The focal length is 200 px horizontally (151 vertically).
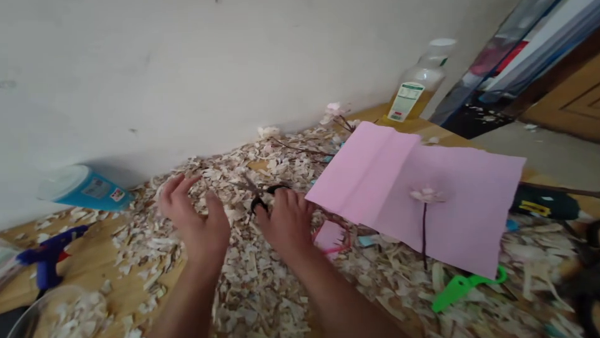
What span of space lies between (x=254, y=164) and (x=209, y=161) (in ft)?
0.417

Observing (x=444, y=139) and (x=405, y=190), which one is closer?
(x=405, y=190)

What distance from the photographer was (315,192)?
1.184 ft

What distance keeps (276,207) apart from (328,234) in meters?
0.111

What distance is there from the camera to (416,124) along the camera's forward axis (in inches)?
21.23

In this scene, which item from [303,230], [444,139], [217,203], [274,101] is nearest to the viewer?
[217,203]

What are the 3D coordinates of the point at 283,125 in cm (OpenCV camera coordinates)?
(-4.7, -15.6, 52.2)

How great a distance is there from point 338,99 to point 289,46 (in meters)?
0.208

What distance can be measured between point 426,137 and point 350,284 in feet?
1.417

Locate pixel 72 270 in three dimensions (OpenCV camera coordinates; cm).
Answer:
(-44.4, 26.2, 35.8)

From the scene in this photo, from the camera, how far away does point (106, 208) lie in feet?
1.283

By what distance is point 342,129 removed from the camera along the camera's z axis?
546mm

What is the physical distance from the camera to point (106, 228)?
40.4 centimetres

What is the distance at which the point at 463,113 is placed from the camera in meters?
1.566

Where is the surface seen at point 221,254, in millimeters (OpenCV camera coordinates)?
(-103, 142, 261)

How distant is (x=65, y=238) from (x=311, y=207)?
0.483 metres

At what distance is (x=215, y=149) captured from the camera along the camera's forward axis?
486mm

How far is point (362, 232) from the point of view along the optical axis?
15.22 inches

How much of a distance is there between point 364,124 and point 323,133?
0.450ft

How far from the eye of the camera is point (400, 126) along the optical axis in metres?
0.542

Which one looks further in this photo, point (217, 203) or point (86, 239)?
point (86, 239)

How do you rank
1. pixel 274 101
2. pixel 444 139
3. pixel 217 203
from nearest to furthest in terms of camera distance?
pixel 217 203
pixel 274 101
pixel 444 139
